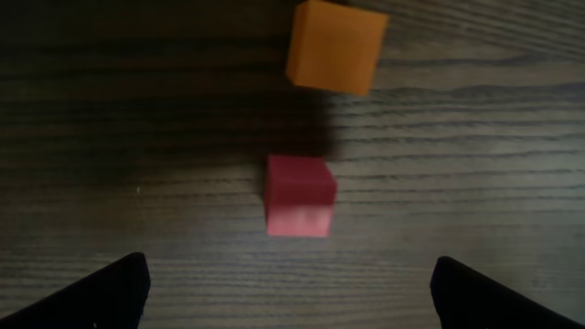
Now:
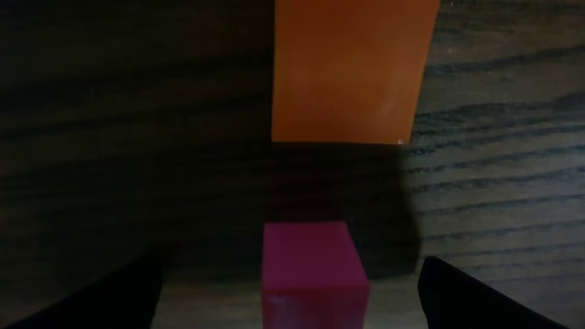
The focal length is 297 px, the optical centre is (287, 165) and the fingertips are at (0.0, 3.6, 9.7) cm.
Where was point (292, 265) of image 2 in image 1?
[289, 173]
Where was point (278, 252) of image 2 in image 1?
[280, 168]
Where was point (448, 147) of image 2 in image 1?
[390, 113]
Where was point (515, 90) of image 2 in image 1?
[431, 80]
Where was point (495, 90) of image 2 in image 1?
[419, 79]
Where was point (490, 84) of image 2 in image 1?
[416, 75]
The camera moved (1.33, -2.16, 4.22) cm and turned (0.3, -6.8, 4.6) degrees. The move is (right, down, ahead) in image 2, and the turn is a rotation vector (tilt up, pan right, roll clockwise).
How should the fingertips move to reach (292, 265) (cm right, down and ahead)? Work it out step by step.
In image 1: (289, 173)
Lens distortion: small
Corrected for the turn = (289, 173) rotated by (-0.3, 6.8, -4.6) degrees = (325, 173)
Shift in y = 173 - 265 = -92 px
Pixels from centre = 173 - 165 = 8 px
Depth = (focal length × move down - pixels from centre × move ahead) / shift = (297 × (-2.16) - 8 × 4.22) / (-92) = (-641.52 - 33.76) / (-92) = -675.28 / (-92) = 7.3 cm
Right of the camera = (x - centre x) × depth / focal length = (292 - 287) × 7.3 / 297 = 0.1 cm
Down from the camera = (y - centre y) × depth / focal length = (265 - 165) × 7.3 / 297 = 2.5 cm
Offset = (right, down, depth) - fingertips = (0.1, 2.5, 7.3) - (0.0, 3.6, 9.7) = (0.1, -1.1, -2.4) cm
Is that point where the fingertips would close? no
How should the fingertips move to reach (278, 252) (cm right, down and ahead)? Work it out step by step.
In image 1: (280, 168)
Lens distortion: small
Corrected for the turn = (280, 168) rotated by (-0.3, 6.8, -4.6) degrees = (316, 169)
Shift in y = 169 - 252 = -83 px
Pixels from centre = 169 - 165 = 4 px
Depth = (focal length × move down - pixels from centre × move ahead) / shift = (297 × (-2.16) - 4 × 4.22) / (-83) = (-641.52 - 16.88) / (-83) = -658.4 / (-83) = 7.9 cm
Right of the camera = (x - centre x) × depth / focal length = (278 - 287) × 7.9 / 297 = -0.2 cm
Down from the camera = (y - centre y) × depth / focal length = (252 - 165) × 7.9 / 297 = 2.3 cm
Offset = (right, down, depth) - fingertips = (-0.2, 2.3, 7.9) - (0.0, 3.6, 9.7) = (-0.2, -1.3, -1.8) cm
Is that point where the fingertips would close? no
